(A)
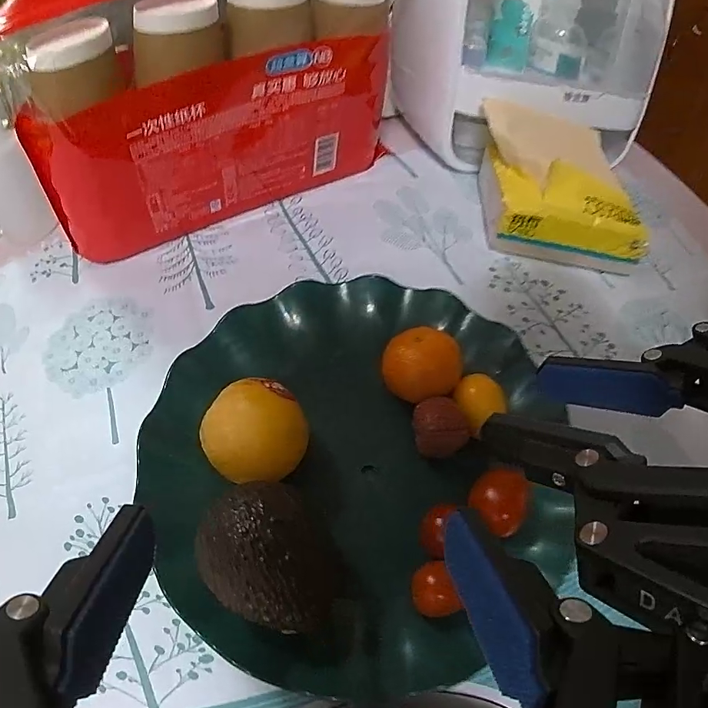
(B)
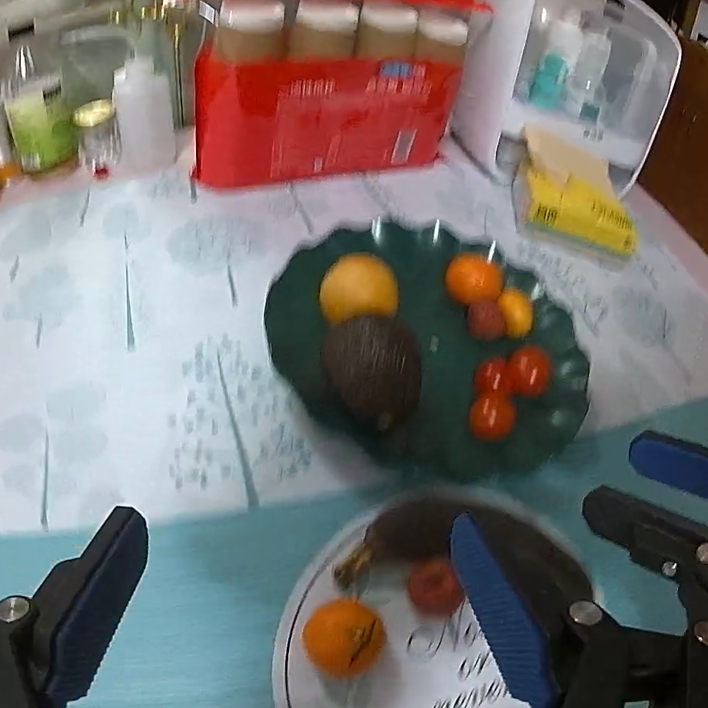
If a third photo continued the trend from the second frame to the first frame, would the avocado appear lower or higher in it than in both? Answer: Lower
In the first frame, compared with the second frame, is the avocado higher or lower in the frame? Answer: Lower
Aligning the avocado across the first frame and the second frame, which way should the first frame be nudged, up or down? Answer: Up
